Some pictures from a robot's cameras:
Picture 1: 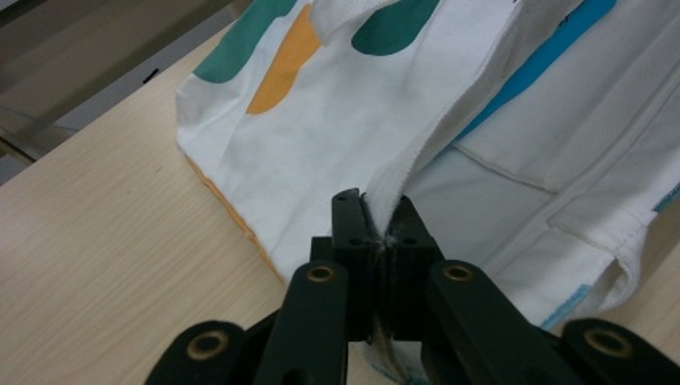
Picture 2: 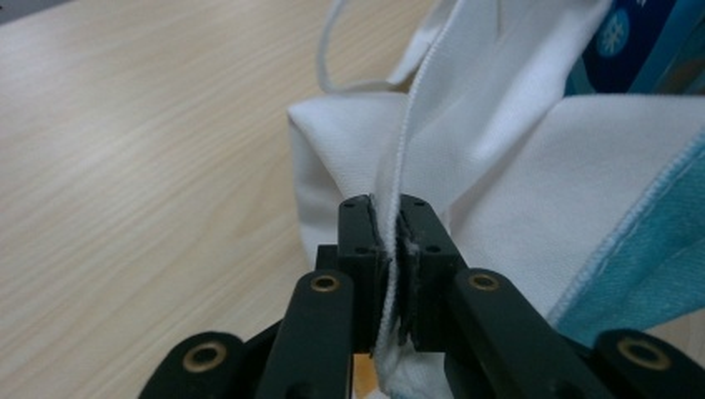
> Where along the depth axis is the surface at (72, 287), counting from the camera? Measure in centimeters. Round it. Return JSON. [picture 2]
{"value_cm": 19}
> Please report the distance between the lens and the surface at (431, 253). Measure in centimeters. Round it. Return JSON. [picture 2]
{"value_cm": 8}
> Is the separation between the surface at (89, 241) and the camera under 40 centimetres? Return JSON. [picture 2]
{"value": true}
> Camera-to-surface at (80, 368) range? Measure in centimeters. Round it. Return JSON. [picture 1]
{"value_cm": 22}
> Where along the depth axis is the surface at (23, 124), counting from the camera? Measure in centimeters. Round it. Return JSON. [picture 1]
{"value_cm": 139}
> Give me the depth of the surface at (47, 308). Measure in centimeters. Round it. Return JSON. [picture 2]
{"value_cm": 18}
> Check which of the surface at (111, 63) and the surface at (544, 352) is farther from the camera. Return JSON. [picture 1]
{"value": "surface at (111, 63)"}
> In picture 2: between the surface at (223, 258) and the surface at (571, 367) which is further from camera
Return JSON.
{"value": "surface at (223, 258)"}
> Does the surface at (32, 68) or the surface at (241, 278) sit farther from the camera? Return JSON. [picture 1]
{"value": "surface at (32, 68)"}
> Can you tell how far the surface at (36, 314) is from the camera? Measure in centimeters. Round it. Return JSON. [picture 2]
{"value_cm": 18}
